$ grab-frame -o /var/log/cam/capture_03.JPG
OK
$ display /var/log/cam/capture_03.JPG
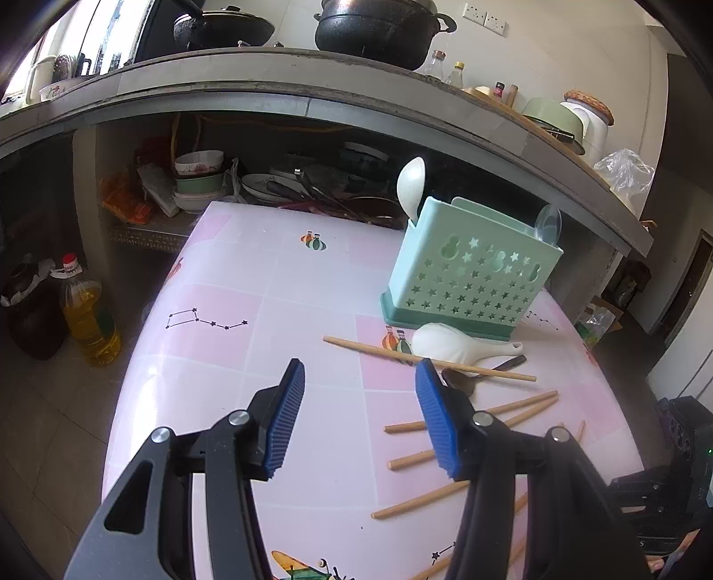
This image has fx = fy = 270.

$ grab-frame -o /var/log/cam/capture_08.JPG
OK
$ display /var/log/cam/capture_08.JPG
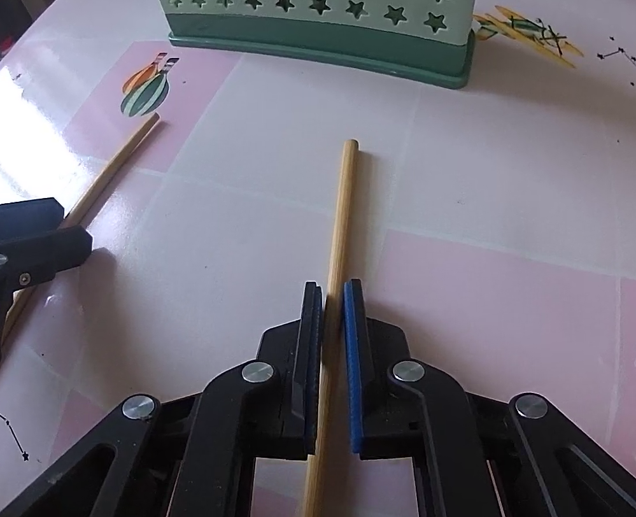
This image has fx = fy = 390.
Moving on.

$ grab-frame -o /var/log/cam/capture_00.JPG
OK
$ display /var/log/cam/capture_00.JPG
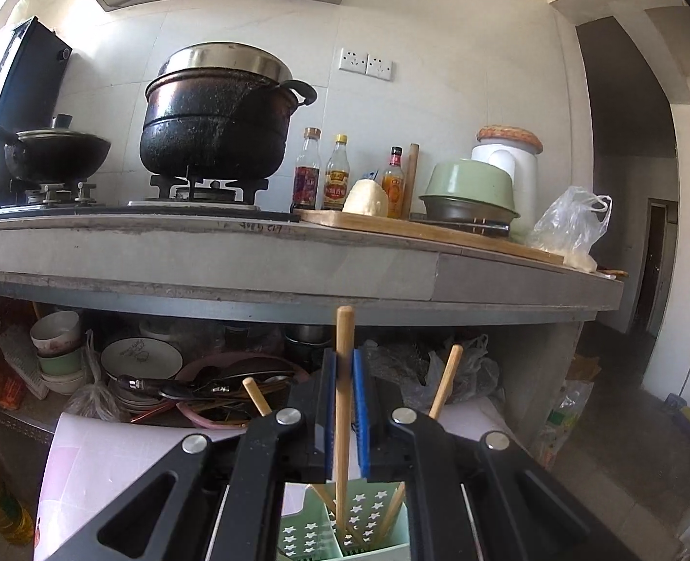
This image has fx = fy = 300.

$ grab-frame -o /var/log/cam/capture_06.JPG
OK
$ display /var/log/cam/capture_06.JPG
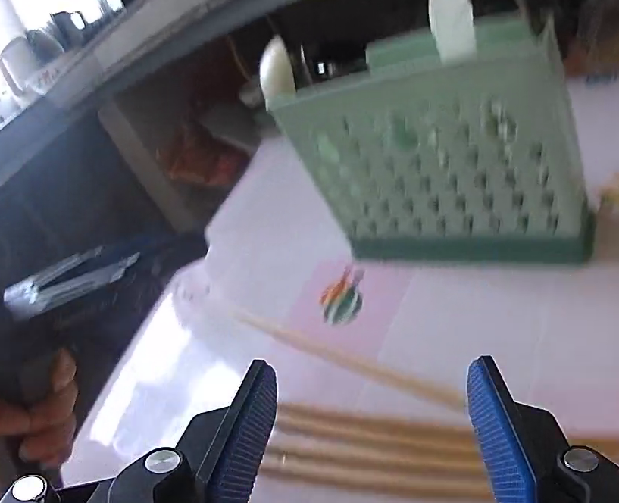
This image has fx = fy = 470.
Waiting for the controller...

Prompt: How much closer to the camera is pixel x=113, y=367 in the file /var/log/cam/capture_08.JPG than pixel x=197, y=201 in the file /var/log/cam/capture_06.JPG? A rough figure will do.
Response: 949 mm

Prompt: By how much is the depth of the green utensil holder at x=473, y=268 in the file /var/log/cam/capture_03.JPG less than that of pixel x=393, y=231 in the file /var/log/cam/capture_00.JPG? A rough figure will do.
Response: 61 mm

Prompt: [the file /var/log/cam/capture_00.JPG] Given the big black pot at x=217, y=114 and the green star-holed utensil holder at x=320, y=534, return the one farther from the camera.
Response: The big black pot

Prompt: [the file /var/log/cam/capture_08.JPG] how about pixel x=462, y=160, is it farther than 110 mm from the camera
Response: Yes

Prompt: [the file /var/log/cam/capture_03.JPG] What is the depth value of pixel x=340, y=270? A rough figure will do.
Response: 364 mm

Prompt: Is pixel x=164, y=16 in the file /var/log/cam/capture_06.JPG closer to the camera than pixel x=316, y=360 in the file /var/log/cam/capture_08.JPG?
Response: No

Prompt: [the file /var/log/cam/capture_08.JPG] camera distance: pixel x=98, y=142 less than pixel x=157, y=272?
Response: No

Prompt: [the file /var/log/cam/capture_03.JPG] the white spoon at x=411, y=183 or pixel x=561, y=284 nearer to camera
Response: The white spoon at x=411, y=183

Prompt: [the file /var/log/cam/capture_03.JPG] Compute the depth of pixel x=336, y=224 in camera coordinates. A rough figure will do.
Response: 480 mm

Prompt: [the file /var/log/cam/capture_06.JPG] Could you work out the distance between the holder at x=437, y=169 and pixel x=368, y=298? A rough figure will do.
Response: 118 mm

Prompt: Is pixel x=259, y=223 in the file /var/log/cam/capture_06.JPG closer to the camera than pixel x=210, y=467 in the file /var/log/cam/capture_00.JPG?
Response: No

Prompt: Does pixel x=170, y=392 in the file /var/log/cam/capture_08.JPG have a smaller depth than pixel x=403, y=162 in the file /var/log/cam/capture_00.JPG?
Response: Yes

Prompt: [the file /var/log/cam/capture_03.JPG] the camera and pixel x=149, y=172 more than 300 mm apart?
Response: Yes

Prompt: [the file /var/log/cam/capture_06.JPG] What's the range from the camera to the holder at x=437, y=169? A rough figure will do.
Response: 255 mm

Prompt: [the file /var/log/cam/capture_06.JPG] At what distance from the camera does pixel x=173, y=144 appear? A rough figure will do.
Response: 1050 mm

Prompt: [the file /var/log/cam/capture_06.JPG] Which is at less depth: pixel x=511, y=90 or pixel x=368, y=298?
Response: Pixel x=511, y=90

